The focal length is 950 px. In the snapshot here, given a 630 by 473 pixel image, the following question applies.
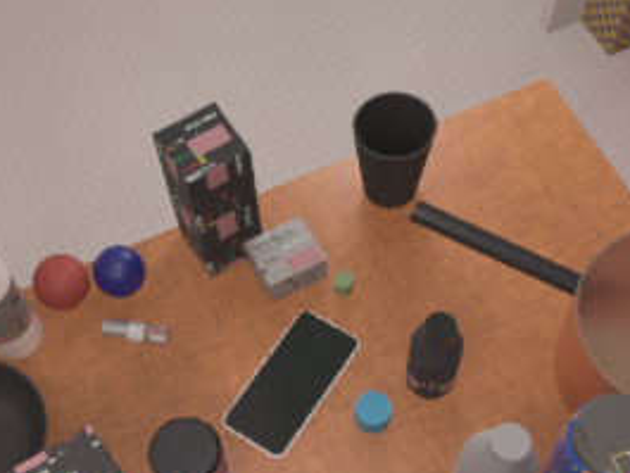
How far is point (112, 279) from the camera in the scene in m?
0.988

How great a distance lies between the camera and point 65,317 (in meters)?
1.021

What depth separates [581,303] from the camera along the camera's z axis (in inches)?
39.26

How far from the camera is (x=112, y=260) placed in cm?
99.1

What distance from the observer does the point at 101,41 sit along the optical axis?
2105mm

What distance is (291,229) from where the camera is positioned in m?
1.025

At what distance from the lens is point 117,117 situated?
1.995 m

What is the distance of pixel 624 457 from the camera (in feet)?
2.575
